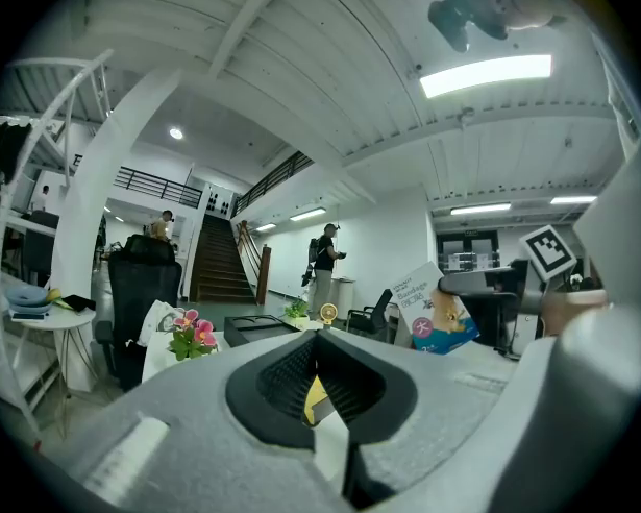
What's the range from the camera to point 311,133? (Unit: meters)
around 1.726 meters
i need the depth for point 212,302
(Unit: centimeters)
around 246.0 centimeters
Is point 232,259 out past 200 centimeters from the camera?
yes
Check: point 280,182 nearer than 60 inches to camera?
no
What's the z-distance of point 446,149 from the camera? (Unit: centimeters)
around 158.2 centimeters
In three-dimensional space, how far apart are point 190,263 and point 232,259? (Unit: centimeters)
around 167.9 centimeters
